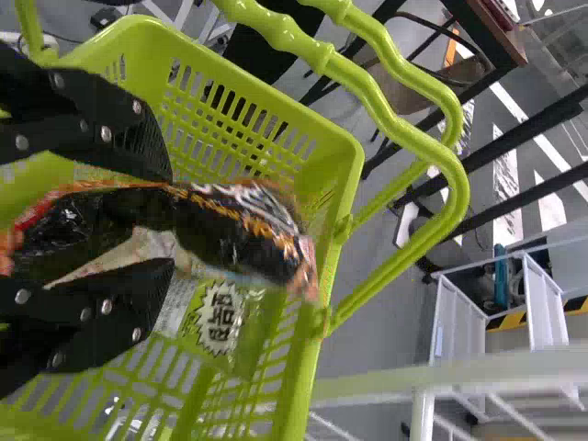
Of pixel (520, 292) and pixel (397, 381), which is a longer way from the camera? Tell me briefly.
Pixel (520, 292), it's more distant.
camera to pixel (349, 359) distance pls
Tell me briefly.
144 centimetres from the camera.
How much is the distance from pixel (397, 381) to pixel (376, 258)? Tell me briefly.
Somewhere around 156 centimetres.
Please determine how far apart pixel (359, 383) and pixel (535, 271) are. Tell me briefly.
Close to 161 centimetres.
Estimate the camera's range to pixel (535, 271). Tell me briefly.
Pixel (535, 271) sits about 154 centimetres away.
